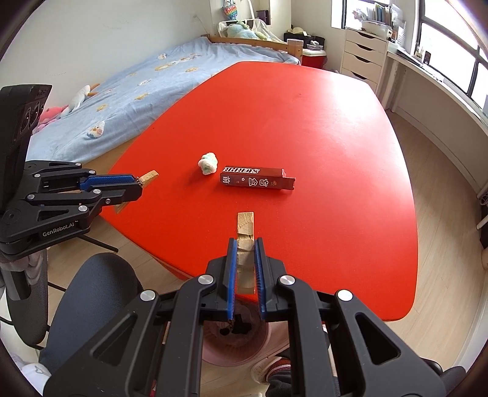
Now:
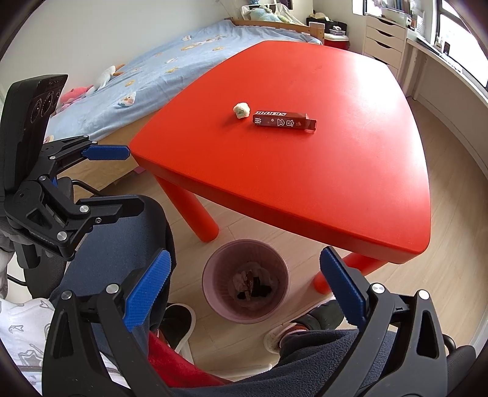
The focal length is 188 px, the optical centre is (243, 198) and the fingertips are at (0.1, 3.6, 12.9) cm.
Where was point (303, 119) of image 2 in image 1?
[279, 177]
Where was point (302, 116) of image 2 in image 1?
[278, 174]
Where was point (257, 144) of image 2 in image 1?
[225, 212]
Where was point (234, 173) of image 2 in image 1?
[200, 253]
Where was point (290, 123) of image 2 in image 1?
[264, 182]
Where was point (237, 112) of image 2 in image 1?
[202, 168]
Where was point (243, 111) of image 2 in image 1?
[209, 166]
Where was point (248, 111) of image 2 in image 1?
[215, 165]
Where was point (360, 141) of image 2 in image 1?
[344, 200]
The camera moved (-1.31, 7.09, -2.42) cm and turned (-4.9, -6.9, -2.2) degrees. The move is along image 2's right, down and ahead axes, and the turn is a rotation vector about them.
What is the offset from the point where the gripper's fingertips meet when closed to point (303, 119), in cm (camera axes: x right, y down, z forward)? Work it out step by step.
Same point in image 1: (279, 177)
Lens distortion: too large to triangulate
Depth: about 24.2 cm
Right of the camera: about 8.5 cm
Down from the camera: about -11.2 cm
Offset = (right, down, depth) - fingertips = (8.5, -11.2, 24.2) - (0.1, 3.6, 12.9) = (8.4, -14.8, 11.3) cm
Would the fingertips close on that exact spot? no
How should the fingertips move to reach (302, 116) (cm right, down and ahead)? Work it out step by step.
Same point in image 1: (278, 174)
Lens distortion: too large to triangulate
Depth: about 24.4 cm
Right of the camera: about 8.5 cm
Down from the camera: about -11.7 cm
Offset = (right, down, depth) - fingertips = (8.5, -11.7, 24.4) - (0.1, 3.6, 12.9) = (8.4, -15.3, 11.5) cm
Would the fingertips close on that exact spot? no
